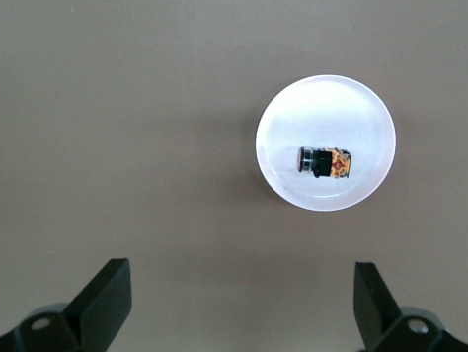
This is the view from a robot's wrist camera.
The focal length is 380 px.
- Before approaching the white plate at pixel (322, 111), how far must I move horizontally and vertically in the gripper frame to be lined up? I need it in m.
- Go 0.083 m to the right and 0.047 m up.
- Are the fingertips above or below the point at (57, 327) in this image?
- In the image, the fingertips are above the point at (57, 327).
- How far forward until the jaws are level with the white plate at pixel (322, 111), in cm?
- Around 35.5 cm forward.
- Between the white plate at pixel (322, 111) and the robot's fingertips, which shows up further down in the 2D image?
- In the 2D image, the robot's fingertips appear further down.
